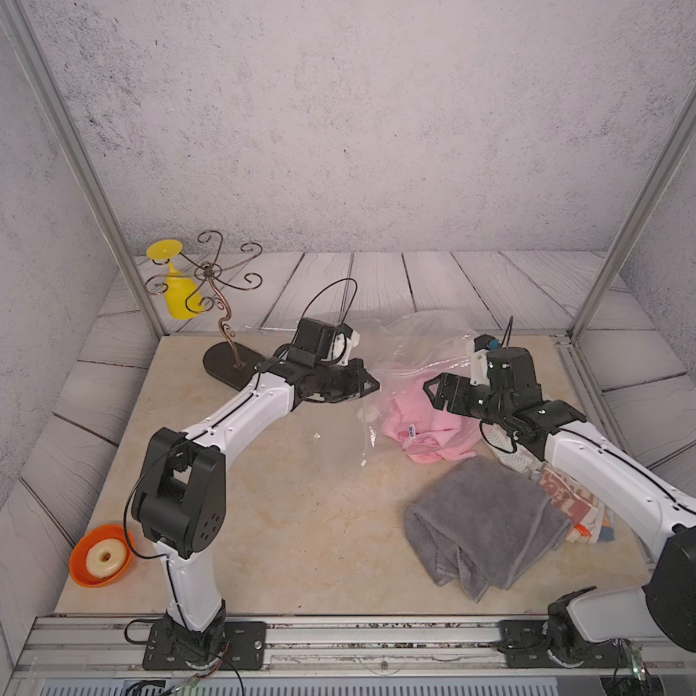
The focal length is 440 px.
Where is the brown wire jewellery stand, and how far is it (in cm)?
(209, 271), 92.0 cm
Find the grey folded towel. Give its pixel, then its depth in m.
(481, 527), 0.834 m
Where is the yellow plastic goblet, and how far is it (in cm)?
(181, 292), 98.1 cm
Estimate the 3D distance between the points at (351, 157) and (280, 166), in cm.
15.1
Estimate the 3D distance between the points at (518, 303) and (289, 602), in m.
0.93
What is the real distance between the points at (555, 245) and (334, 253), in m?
0.54
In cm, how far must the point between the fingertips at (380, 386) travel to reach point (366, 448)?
12.8
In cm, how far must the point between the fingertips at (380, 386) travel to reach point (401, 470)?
21.5
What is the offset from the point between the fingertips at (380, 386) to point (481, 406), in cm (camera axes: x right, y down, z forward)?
15.3, 2.5, -15.8
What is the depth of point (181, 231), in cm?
103.2
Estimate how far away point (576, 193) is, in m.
0.97
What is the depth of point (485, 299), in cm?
119.7
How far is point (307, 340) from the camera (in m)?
0.72
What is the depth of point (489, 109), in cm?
84.1
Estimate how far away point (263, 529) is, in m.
0.88
